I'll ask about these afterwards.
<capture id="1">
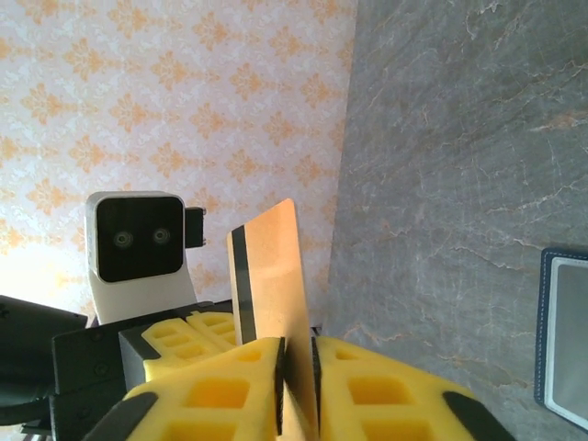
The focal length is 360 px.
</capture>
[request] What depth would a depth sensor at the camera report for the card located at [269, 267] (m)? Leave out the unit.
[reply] 0.102
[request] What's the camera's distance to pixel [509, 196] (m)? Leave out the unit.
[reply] 0.268
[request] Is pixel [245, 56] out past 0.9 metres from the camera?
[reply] No.
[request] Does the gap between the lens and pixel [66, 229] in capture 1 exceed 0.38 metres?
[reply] Yes.
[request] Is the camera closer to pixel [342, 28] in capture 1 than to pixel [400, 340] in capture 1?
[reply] No.
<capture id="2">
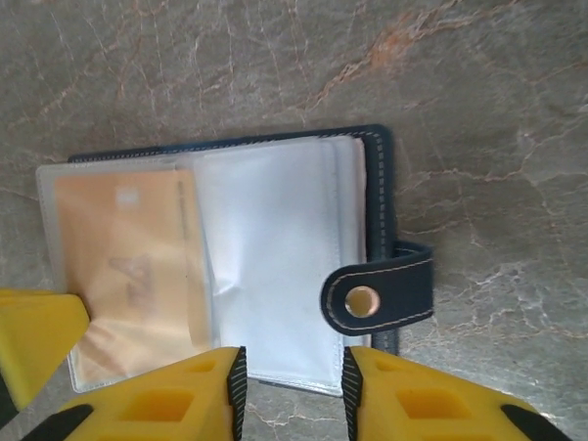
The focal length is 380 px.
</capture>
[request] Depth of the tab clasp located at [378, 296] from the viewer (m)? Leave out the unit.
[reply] 0.116
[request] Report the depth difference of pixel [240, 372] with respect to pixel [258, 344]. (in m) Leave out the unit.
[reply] -0.071
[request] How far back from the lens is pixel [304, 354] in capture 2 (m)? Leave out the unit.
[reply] 0.149
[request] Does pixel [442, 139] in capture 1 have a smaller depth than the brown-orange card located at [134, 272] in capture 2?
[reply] No.
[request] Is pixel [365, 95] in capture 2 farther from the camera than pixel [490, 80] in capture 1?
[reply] No.
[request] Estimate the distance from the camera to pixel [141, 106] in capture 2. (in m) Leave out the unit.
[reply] 0.175
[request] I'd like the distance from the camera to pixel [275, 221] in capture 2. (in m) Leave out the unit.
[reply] 0.145
